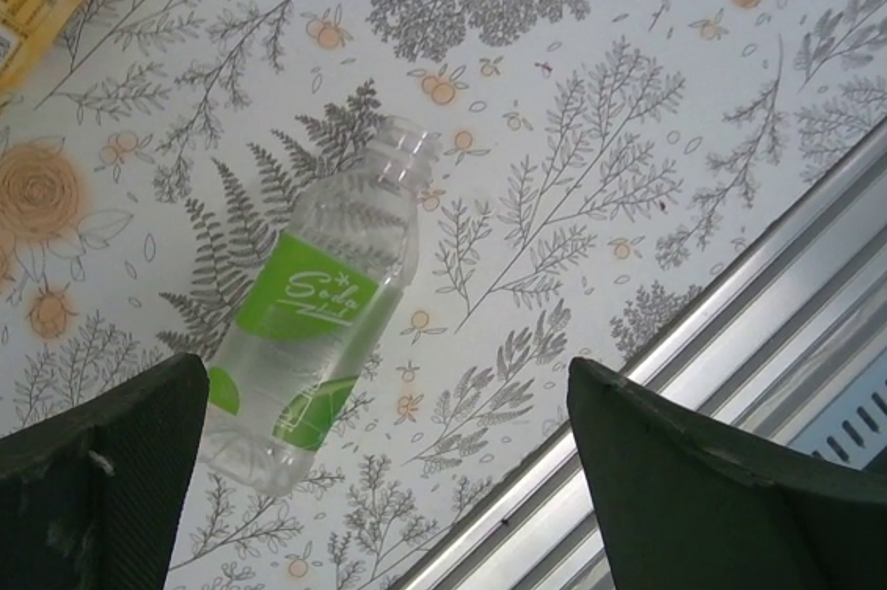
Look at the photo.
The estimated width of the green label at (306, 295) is 4 centimeters.
